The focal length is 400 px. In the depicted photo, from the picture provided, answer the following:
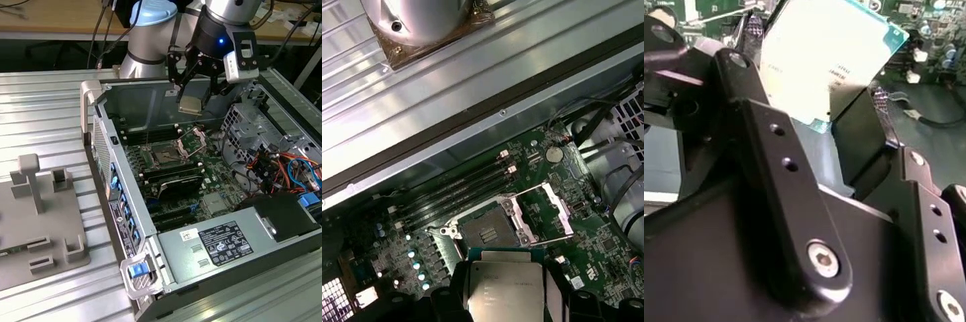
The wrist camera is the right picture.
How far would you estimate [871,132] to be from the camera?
0.143m

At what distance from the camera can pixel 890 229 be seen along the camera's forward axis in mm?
98

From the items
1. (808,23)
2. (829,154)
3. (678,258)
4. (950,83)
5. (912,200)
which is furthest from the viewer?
(950,83)

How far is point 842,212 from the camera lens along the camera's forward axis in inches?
3.67

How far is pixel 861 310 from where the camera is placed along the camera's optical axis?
73 millimetres

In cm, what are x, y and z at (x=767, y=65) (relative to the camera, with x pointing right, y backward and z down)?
(-1.4, -14.5, -3.6)

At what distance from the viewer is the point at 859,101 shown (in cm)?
15.6

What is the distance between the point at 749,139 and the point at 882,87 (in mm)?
269

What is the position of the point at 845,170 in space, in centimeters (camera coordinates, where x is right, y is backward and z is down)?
(1.5, -14.7, 0.3)

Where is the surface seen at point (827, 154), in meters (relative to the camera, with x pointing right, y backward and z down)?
(0.015, -0.271, -0.004)

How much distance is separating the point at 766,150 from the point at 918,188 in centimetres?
4.7

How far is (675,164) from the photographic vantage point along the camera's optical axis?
9.55 inches

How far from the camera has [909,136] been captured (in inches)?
11.73

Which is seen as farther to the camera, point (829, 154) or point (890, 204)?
point (829, 154)

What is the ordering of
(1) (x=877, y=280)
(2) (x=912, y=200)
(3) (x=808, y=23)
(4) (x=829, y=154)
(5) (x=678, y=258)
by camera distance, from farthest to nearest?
(4) (x=829, y=154)
(3) (x=808, y=23)
(2) (x=912, y=200)
(1) (x=877, y=280)
(5) (x=678, y=258)

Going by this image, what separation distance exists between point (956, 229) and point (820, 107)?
0.228 ft

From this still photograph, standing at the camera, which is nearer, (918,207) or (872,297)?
(872,297)

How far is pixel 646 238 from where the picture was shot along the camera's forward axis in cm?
6.1

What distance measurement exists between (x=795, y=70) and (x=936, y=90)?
224 millimetres

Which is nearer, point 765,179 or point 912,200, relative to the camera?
point 765,179

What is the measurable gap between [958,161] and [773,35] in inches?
7.47

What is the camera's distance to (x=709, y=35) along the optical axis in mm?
307
